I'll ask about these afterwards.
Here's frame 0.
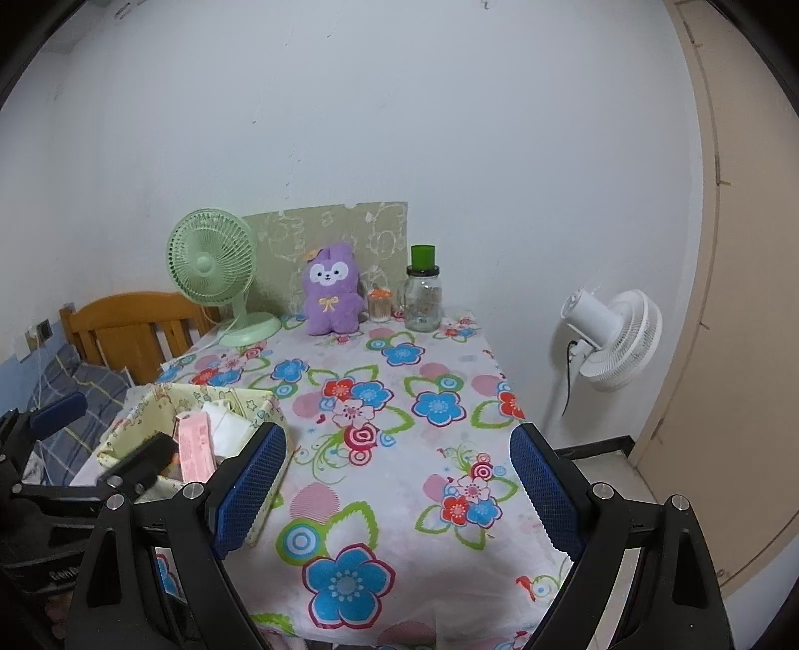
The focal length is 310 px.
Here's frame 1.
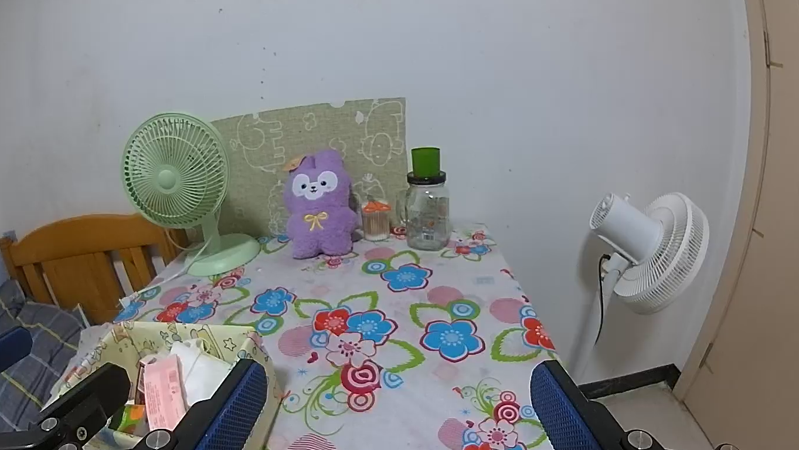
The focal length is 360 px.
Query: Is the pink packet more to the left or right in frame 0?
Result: left
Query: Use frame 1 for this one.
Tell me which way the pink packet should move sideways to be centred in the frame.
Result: right
